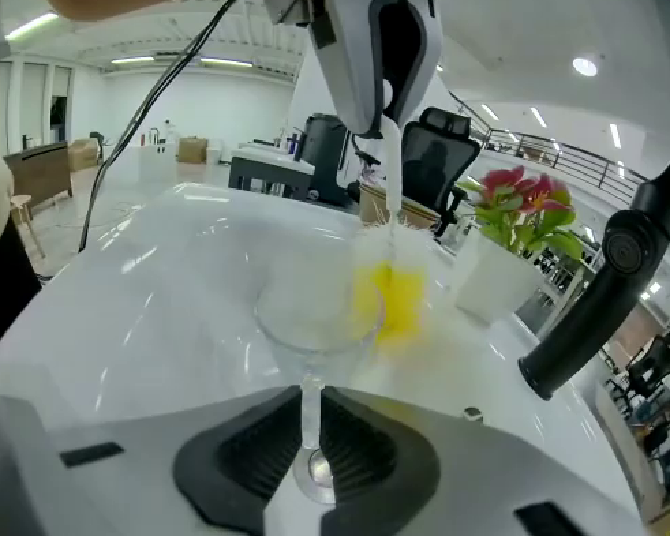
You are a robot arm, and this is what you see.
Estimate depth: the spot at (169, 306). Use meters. 0.088 m or so.
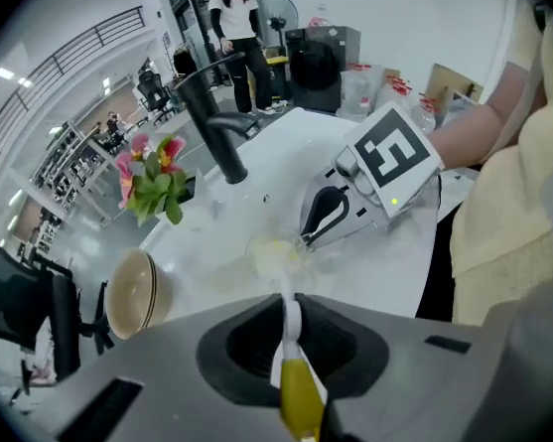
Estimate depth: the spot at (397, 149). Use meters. 0.093 m or so.
